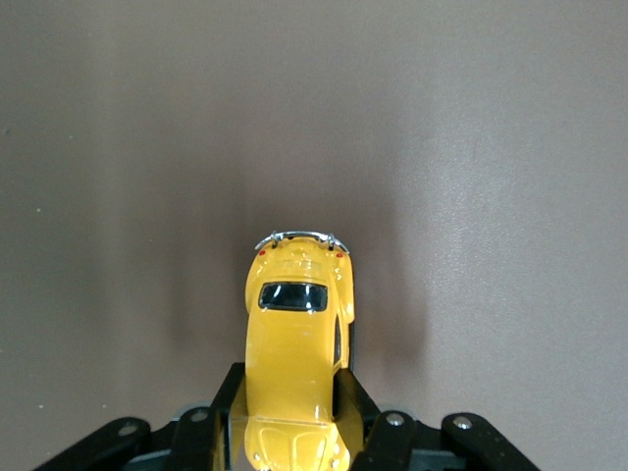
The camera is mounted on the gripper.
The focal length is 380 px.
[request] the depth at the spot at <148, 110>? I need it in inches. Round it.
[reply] 7 inches
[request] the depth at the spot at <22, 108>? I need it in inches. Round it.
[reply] 7 inches
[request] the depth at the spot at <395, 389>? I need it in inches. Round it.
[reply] 7 inches
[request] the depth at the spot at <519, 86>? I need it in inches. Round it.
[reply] 6 inches
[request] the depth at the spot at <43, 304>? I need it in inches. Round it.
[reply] 8 inches
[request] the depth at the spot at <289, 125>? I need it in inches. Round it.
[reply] 7 inches
